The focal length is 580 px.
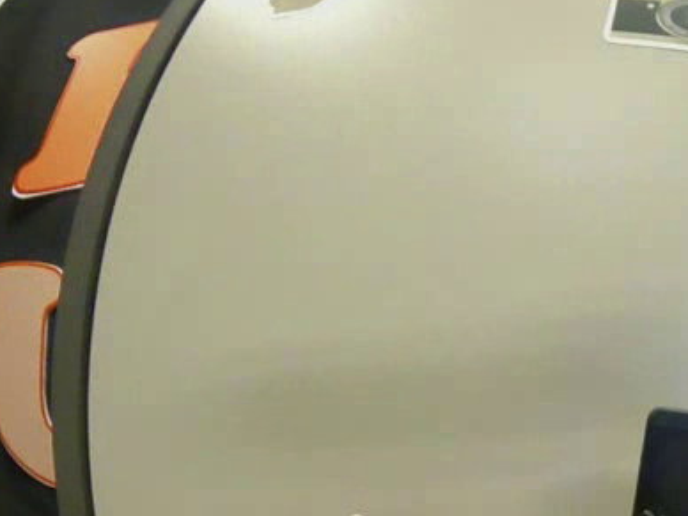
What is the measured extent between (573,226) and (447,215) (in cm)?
3.1

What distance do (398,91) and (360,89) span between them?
0.44 inches

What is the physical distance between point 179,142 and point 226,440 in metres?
0.105

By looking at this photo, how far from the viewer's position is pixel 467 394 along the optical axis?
0.430ft

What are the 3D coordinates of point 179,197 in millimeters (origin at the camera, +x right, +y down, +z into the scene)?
(-53, -23, 175)

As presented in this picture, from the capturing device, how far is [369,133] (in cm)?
15.4

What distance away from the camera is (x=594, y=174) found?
0.130m

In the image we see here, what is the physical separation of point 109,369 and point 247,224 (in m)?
0.071

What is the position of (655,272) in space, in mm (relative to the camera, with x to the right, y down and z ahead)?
(73, 1, 120)

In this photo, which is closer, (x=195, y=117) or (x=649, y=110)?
(x=649, y=110)

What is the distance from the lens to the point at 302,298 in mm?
152

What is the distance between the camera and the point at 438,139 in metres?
0.146

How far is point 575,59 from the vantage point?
0.454 ft

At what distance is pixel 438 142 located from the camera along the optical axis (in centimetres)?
14.6

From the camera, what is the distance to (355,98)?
15.8cm

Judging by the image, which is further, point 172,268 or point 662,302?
point 172,268

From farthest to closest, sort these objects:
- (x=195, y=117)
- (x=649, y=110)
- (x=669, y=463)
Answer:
(x=195, y=117)
(x=649, y=110)
(x=669, y=463)

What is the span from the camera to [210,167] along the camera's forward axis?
0.565ft

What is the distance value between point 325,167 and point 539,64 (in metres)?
0.065

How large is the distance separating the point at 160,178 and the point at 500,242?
0.112 meters

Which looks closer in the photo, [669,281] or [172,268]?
[669,281]

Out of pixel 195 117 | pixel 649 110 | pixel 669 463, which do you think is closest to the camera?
pixel 669 463

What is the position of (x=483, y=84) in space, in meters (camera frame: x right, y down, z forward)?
(0.033, -0.054, 0.146)
